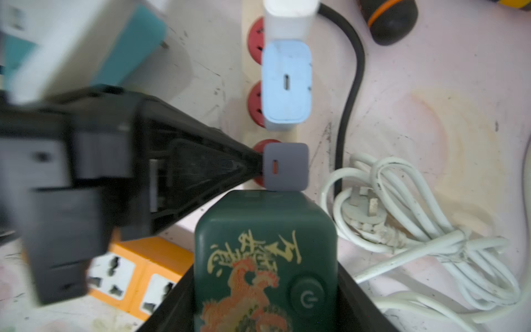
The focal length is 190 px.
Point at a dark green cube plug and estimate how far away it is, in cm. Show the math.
Location: (258, 244)
Endpoints: (194, 261), (336, 261)
Span in the image = 336 - 194 = 142 px
Real span ≈ 5.4 cm
Depth = focal length · real span / span in the image = 190 · 5.4 / 142 = 7.2 cm
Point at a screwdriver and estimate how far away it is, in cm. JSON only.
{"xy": [385, 17], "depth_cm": 14.5}
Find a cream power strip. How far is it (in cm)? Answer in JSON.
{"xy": [247, 72], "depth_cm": 17.0}
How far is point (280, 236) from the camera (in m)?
0.070
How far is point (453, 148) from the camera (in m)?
0.174
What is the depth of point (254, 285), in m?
0.069
